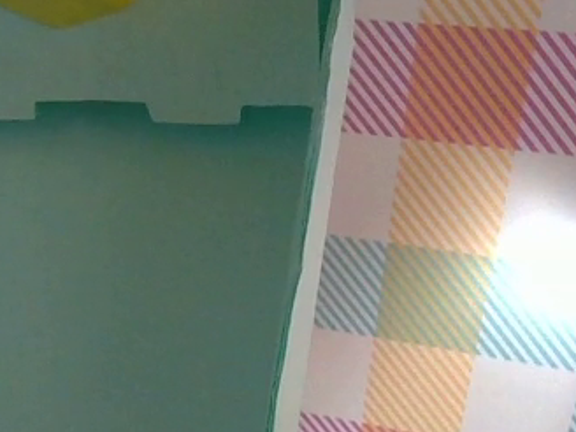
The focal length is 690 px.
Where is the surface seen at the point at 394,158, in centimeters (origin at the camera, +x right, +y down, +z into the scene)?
(8.6, -4.5, 58.1)

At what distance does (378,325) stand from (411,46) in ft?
0.770

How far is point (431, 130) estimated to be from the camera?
1.871ft

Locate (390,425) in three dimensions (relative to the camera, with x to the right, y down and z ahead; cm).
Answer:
(9.5, 19.5, 63.0)

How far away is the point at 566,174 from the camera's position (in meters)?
0.553

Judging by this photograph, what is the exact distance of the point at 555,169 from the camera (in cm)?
55.4

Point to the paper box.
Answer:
(41, 362)

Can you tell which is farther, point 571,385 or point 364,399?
point 364,399

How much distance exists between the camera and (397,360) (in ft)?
2.019

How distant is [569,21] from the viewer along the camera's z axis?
0.533 m

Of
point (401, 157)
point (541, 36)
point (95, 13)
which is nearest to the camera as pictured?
point (95, 13)

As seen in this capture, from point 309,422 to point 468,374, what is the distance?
0.508ft

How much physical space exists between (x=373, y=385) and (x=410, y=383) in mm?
33

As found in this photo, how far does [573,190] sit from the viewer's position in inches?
21.82

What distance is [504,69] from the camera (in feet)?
1.802

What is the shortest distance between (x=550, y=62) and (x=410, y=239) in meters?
0.170

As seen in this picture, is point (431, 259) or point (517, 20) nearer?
point (517, 20)

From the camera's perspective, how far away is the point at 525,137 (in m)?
0.555
